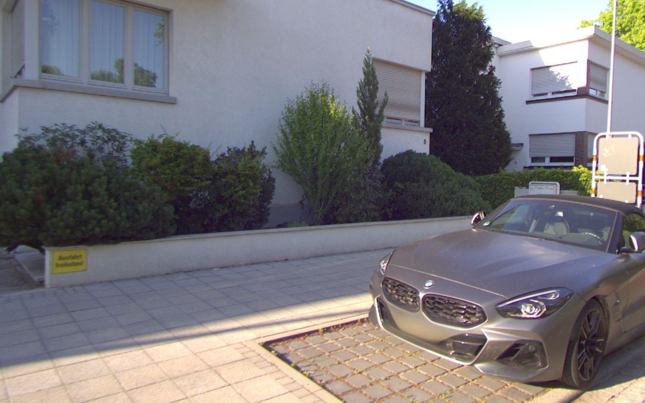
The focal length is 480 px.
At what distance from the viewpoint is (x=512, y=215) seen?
511cm

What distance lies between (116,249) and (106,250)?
113 mm

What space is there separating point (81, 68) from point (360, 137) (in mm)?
5203

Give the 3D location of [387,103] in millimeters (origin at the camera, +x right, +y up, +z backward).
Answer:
(1774, 2571, -12830)

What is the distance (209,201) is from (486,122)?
40.1 ft

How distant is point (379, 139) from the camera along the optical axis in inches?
494

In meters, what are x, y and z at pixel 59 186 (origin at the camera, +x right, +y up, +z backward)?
(-3.00, 0.16, -5.59)

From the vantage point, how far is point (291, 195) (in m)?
10.9

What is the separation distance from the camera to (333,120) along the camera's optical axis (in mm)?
9221

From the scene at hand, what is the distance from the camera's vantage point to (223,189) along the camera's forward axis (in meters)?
7.83

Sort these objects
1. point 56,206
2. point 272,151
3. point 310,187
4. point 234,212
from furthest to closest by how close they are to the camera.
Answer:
point 272,151 > point 310,187 > point 234,212 > point 56,206

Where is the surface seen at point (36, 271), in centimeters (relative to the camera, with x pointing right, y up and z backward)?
(-328, -77, -565)

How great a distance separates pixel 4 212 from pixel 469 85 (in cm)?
1543

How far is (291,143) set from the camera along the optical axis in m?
9.70

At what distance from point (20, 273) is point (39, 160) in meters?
1.53

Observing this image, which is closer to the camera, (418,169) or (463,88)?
(418,169)

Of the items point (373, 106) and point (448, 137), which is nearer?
point (373, 106)

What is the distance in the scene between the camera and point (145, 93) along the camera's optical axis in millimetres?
8707

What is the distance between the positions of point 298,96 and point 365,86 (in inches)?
59.9

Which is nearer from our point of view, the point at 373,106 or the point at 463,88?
the point at 373,106

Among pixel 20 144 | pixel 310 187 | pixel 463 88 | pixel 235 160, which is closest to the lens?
pixel 20 144

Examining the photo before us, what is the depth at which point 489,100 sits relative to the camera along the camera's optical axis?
59.0ft

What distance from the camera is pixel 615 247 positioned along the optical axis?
162 inches
